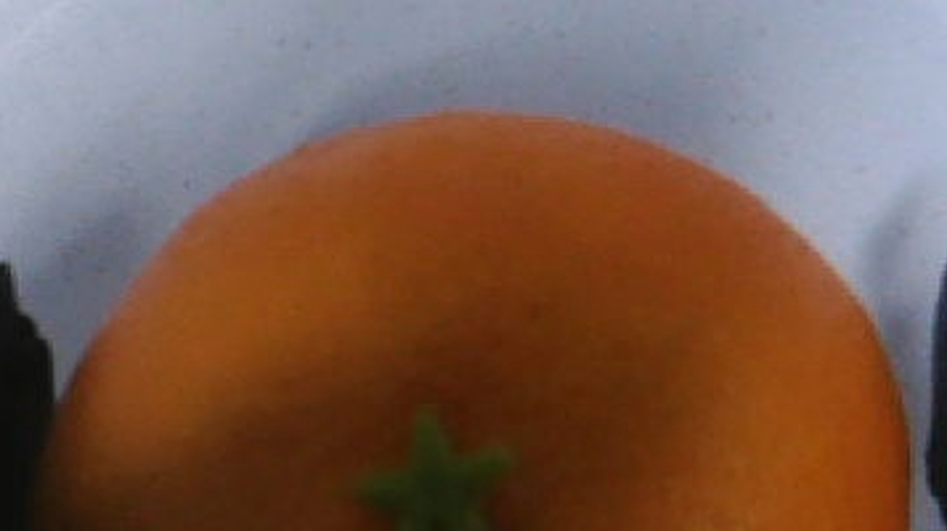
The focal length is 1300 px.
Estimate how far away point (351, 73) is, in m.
0.160
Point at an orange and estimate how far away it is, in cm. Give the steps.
Position in the image: (542, 309)
Edge pixels: (51, 448), (905, 448)
Size in the image = 905 - 51 = 854 px
Actual size: about 6.1 cm
Depth = focal length * actual size / size in the image = 1300 * 6.1 / 854 = 9.3 cm
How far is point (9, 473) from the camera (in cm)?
9.6
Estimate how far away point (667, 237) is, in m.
0.093
